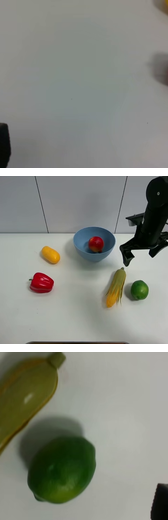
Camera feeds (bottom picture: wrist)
How far the fingers are from the lime seen at (62,469)? Tell me briefly. Answer: Close to 104 millimetres.
